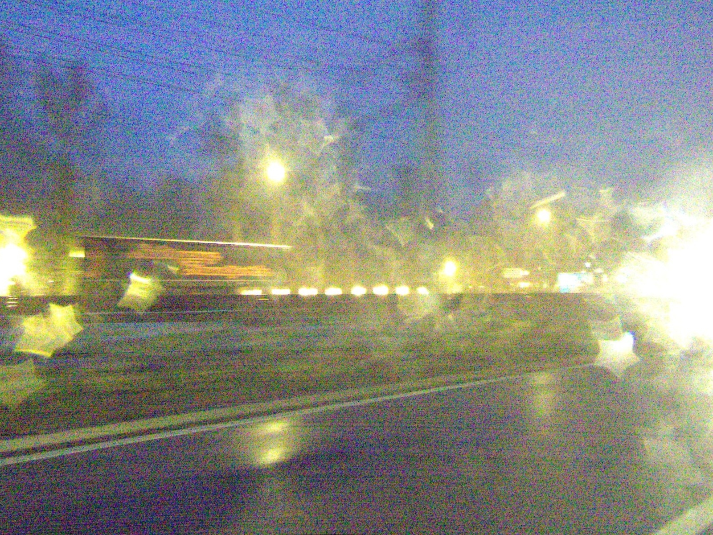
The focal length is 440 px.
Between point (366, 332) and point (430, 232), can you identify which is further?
point (430, 232)

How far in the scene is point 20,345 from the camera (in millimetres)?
6045

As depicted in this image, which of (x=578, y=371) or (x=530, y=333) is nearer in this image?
(x=578, y=371)

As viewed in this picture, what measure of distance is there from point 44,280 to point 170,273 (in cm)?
1147

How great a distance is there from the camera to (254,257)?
30898 millimetres

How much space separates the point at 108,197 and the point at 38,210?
15.8ft

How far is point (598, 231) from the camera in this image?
37.4 meters

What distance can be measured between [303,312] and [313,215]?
34.8 m

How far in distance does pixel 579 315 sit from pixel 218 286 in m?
22.5

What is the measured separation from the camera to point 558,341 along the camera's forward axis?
31.2ft

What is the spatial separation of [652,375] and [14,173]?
3658 centimetres

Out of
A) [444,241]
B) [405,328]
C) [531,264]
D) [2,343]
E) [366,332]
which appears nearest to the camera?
[2,343]

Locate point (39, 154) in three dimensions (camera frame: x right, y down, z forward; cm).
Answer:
(-2281, -779, 3048)

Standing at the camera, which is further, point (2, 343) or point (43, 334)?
point (43, 334)

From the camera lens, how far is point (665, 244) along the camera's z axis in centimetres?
3369

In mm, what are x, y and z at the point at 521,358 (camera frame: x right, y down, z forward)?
(2890, 1539, 7884)

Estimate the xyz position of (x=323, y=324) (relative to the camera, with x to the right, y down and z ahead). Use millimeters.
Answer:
(-706, 1166, 9359)

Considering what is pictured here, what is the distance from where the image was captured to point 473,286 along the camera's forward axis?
29461 mm

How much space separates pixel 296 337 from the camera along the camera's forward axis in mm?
7824

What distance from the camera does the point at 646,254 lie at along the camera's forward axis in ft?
111

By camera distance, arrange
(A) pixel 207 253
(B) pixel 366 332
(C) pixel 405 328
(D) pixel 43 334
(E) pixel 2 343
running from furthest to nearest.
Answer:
(A) pixel 207 253 > (C) pixel 405 328 > (B) pixel 366 332 > (D) pixel 43 334 > (E) pixel 2 343

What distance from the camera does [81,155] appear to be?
101ft

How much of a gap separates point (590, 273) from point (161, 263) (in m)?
33.6
